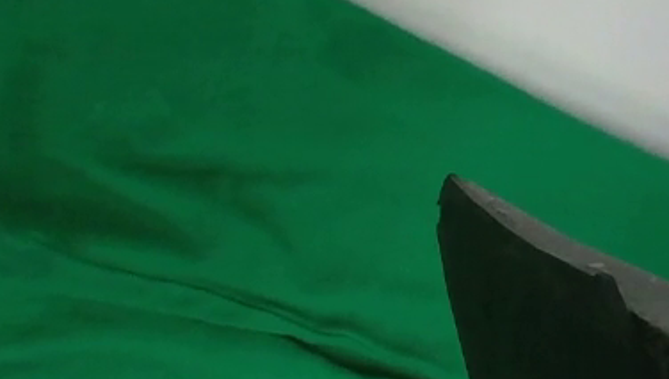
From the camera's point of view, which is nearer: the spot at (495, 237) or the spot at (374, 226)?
The spot at (495, 237)
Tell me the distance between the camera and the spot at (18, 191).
0.228 m
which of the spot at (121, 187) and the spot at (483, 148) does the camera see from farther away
The spot at (483, 148)
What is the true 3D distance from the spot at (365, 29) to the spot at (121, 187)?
0.097 m
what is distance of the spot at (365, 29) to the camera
0.262 m
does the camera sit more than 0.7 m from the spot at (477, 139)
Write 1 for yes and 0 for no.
0
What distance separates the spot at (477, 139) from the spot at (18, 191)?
0.167 m
